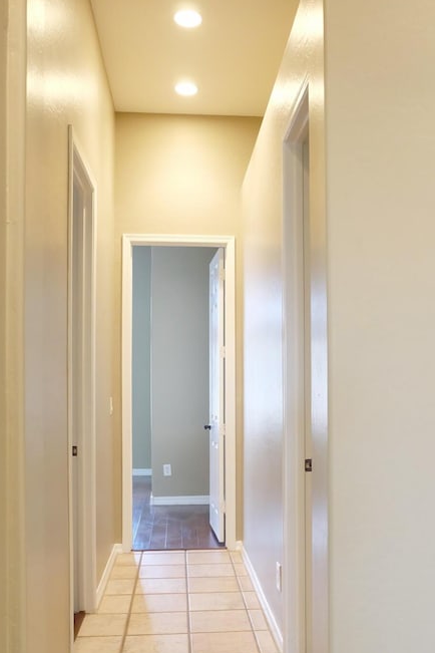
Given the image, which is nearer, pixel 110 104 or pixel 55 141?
pixel 55 141

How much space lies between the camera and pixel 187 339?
5724 mm

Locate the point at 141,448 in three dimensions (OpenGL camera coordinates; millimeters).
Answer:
(-987, -1604, -7561)

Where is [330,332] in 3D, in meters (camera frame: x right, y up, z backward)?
(0.31, -0.02, -1.59)

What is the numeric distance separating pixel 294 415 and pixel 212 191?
2.30m

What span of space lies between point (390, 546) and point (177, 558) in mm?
2606

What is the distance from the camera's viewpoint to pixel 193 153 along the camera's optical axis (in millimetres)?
4302

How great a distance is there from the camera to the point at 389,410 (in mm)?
1584

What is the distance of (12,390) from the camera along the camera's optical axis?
1.56m

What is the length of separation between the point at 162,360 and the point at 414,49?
14.1 feet

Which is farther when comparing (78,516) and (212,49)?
(212,49)

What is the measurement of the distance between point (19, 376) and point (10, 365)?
0.12 feet

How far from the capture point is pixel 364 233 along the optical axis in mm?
1616

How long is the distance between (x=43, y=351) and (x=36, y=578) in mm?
693

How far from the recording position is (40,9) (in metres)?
2.00

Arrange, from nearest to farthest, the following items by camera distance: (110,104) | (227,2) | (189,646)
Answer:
(189,646)
(227,2)
(110,104)

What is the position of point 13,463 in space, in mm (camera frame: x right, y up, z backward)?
(-542, -367, -1546)

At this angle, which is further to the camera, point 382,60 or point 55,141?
point 55,141

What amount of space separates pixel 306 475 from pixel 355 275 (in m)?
1.11

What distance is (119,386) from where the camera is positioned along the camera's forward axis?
4.07m

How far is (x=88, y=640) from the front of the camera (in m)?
2.60

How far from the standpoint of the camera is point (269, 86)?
3.91 m

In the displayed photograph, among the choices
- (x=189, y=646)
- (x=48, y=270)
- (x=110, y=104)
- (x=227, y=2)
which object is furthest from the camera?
(x=110, y=104)
